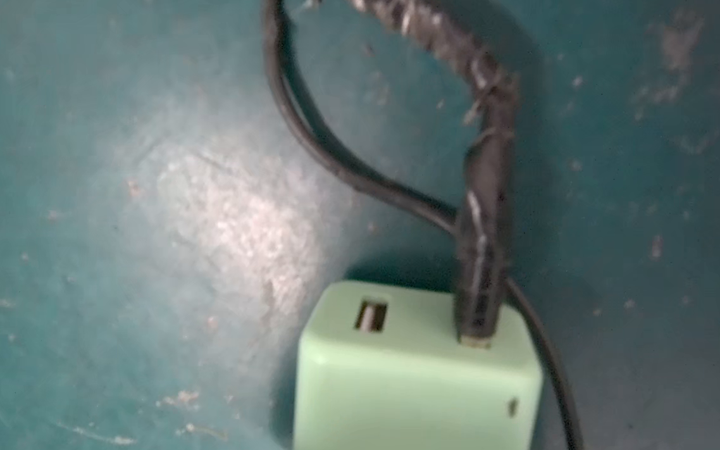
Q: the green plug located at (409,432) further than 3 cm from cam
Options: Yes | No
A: Yes
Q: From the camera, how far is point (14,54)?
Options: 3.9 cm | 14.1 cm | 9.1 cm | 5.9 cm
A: 9.1 cm
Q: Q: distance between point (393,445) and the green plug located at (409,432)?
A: 0.4 cm.
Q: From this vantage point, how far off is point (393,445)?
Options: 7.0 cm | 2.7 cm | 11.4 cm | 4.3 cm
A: 7.0 cm
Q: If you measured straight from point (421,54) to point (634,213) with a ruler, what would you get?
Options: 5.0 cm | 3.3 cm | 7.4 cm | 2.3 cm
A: 5.0 cm
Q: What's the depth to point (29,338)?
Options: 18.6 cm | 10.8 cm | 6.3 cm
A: 10.8 cm
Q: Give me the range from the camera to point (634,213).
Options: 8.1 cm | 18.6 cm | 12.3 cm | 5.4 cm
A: 8.1 cm
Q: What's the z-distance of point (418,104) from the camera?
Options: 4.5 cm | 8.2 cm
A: 8.2 cm
